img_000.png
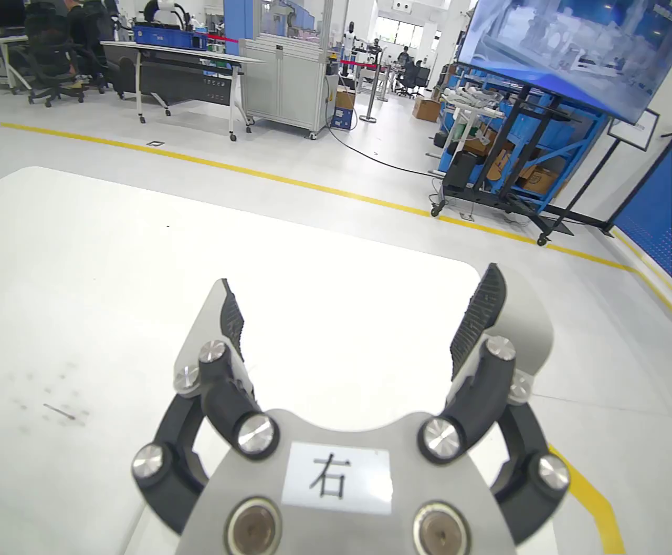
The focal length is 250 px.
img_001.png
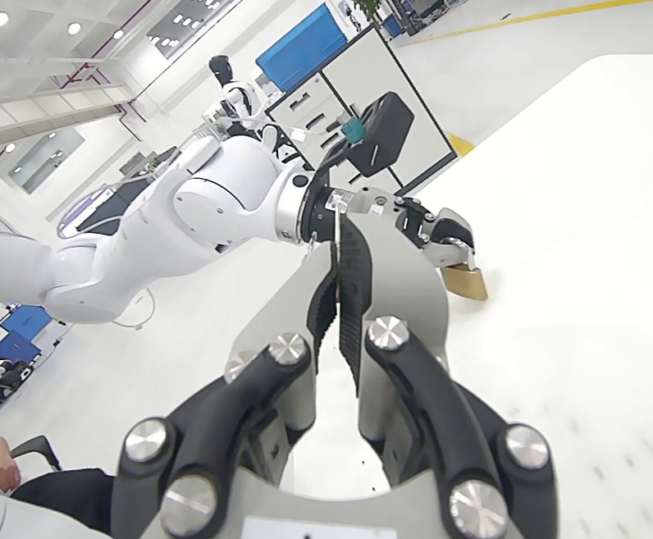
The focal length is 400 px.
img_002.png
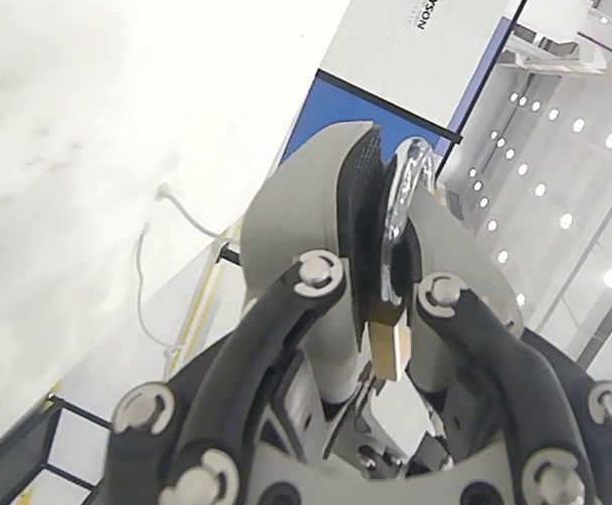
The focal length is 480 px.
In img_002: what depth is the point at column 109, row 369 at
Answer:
Measured from the camera, the point at column 109, row 369 is 271 cm away.
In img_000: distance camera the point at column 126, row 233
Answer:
The range from the camera to the point at column 126, row 233 is 41 cm.
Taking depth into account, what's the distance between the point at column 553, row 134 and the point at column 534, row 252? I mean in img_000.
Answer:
distance from the point at column 553, row 134 to the point at column 534, row 252 is roughly 110 cm
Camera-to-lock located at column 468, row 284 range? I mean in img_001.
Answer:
The picture puts the lock located at column 468, row 284 at a depth of 36 cm.
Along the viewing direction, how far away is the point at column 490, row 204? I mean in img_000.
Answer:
The camera is separated from the point at column 490, row 204 by 225 cm.
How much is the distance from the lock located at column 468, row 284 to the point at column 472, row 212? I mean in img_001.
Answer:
The vector from the lock located at column 468, row 284 to the point at column 472, row 212 has a length of 15 cm.
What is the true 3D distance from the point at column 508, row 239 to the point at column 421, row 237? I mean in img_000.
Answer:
Measured in 3D, the distance from the point at column 508, row 239 to the point at column 421, row 237 is 80 cm.
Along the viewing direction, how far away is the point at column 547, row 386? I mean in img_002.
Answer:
The z-distance from the camera to the point at column 547, row 386 is 8 cm.
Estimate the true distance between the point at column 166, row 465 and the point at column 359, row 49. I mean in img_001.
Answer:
The point at column 166, row 465 and the point at column 359, row 49 are 207 cm apart.
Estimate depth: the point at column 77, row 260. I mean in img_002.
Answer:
The camera depth at the point at column 77, row 260 is 30 cm.
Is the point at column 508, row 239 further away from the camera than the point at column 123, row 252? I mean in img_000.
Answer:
Yes.
